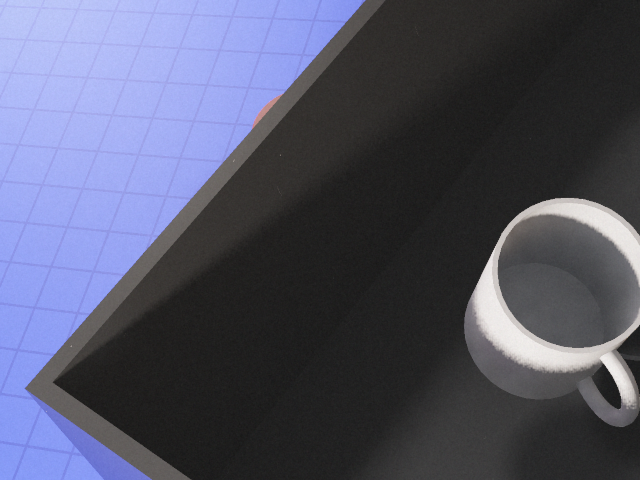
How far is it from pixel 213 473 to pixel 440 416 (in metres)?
0.158

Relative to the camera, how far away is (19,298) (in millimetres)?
1110

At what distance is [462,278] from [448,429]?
0.118 metres

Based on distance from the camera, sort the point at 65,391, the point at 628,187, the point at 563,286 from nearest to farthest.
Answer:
the point at 65,391 → the point at 563,286 → the point at 628,187

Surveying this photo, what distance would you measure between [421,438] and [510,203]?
194mm

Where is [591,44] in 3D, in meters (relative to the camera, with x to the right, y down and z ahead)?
(0.209, -0.151, 1.111)

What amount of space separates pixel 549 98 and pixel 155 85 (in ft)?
1.078

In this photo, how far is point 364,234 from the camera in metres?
0.998

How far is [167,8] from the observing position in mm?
1243

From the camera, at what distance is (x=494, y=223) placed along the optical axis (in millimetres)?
1043

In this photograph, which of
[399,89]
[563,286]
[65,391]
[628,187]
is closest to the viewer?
[65,391]

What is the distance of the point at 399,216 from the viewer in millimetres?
1027

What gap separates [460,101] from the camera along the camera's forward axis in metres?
1.024

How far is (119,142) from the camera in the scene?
117.3cm

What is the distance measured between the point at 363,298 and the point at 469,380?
0.342ft

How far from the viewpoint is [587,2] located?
111.7 cm

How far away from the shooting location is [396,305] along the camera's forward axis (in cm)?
102.5

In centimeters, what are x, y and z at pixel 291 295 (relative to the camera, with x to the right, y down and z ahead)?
(-1.9, 3.7, 95.6)

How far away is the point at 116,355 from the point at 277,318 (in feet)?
0.506

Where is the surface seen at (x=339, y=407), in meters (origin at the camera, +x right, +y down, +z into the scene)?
(0.013, 0.115, 0.991)

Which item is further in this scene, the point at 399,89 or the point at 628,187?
the point at 628,187

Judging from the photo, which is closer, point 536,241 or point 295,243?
point 536,241

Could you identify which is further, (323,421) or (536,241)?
(323,421)
